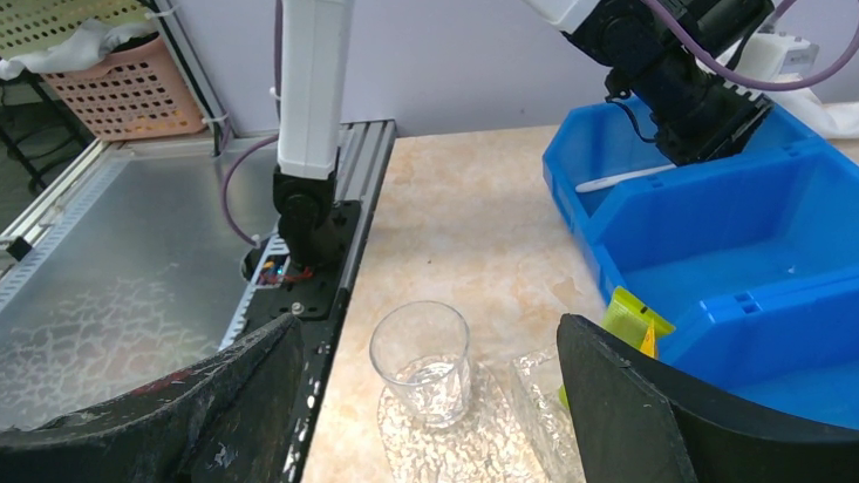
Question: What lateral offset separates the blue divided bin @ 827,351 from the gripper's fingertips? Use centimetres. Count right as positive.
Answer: 32.5

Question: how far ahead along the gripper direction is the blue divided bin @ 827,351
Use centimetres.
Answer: 12.9

